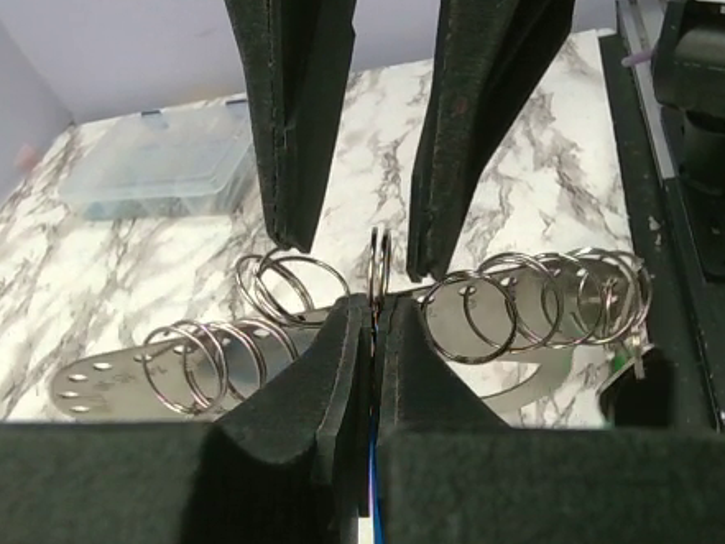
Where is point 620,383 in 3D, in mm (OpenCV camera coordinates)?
(157, 68, 385)

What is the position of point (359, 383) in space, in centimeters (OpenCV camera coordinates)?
(0.0, 1.6, 9.3)

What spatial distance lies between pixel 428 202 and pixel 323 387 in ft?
0.168

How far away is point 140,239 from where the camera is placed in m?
0.655

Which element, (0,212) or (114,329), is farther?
(0,212)

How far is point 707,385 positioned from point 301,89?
13.21 inches

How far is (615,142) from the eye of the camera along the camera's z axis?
533mm

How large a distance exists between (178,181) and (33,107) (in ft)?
1.257

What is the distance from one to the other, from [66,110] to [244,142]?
16.39 inches

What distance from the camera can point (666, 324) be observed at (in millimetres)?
404

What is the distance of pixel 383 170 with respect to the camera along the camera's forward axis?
60.7cm

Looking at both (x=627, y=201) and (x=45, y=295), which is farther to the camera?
(x=45, y=295)

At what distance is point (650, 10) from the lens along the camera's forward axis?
0.649m

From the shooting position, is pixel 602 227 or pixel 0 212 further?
pixel 0 212

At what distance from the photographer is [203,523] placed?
0.115ft

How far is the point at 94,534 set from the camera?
32 mm

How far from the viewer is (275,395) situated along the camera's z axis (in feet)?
0.294
